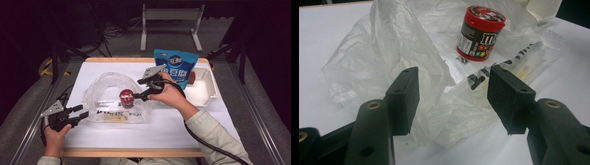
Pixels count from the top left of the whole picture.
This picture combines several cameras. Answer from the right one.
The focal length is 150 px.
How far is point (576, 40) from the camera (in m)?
0.434
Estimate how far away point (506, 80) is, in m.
0.087
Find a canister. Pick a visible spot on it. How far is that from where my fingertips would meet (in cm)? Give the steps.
Where the fingertips would meet: at (457, 84), depth ~ 11.2 cm
Canister: at (479, 32), depth ~ 23.1 cm
Forward = object depth - fingertip depth = 23.1 - 11.2 = 11.9 cm
Right of the fingertips ~ 4.4 cm
Down from the fingertips ~ -7.9 cm
Straight-line distance = sqrt(forward**2 + right**2 + down**2) = sqrt(11.9**2 + 4.4**2 + (-7.9)**2) = 14.9 cm
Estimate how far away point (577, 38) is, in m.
0.451
